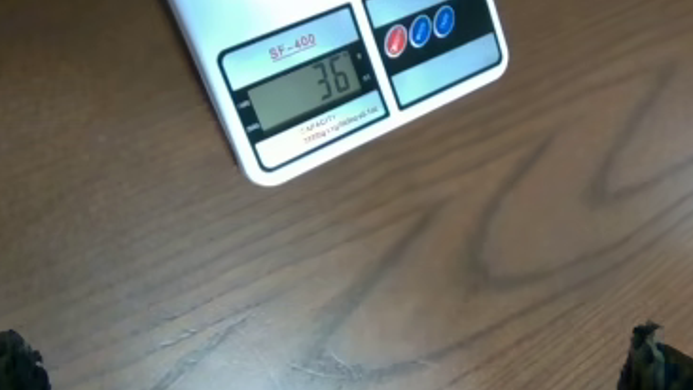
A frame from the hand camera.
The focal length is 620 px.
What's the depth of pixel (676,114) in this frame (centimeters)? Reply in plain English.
From the viewpoint of this photo, pixel (676,114) is 38.7 centimeters away.
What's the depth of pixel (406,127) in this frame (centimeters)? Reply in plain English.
From the viewpoint of this photo, pixel (406,127) is 31.0 centimeters away.
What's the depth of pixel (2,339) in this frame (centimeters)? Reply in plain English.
From the viewpoint of this photo, pixel (2,339) is 9.1 centimeters away.
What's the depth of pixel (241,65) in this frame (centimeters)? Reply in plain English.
From the viewpoint of this photo, pixel (241,65) is 25.6 centimeters away.
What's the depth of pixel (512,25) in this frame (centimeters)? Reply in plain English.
From the viewpoint of this photo, pixel (512,25) is 33.6 centimeters away.
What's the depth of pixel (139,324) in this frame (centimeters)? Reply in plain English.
From the viewpoint of this photo, pixel (139,324) is 26.0 centimeters away.
